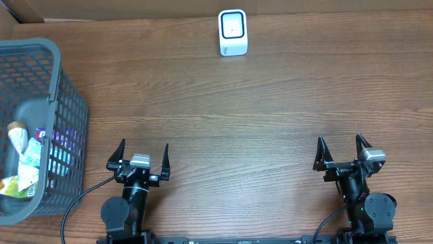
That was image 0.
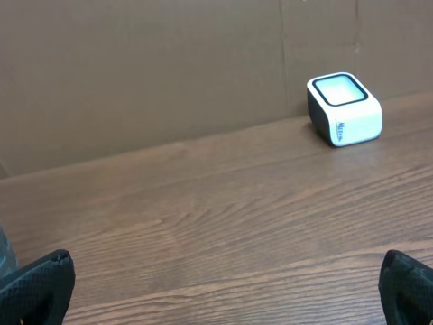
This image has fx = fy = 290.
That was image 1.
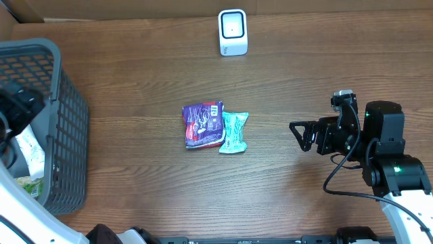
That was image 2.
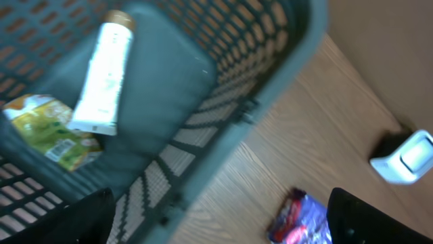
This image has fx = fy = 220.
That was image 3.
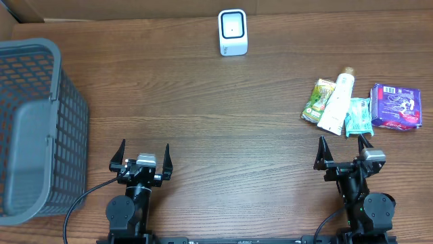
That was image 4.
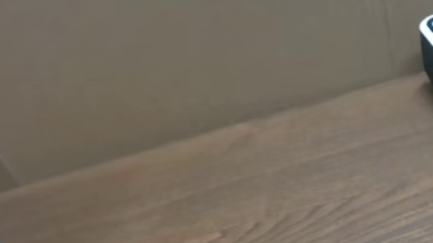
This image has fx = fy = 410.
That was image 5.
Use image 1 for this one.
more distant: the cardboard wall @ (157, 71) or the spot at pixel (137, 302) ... The cardboard wall @ (157, 71).
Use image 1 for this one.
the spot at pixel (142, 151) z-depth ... 623 millimeters.
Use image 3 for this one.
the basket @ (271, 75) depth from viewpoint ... 207 millimeters.
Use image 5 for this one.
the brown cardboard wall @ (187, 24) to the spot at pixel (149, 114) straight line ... 152 millimeters.
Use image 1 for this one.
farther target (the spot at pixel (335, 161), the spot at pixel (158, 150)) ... The spot at pixel (158, 150).
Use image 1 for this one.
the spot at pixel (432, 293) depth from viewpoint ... 67 millimeters.
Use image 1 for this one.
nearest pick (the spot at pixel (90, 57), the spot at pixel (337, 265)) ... The spot at pixel (337, 265).
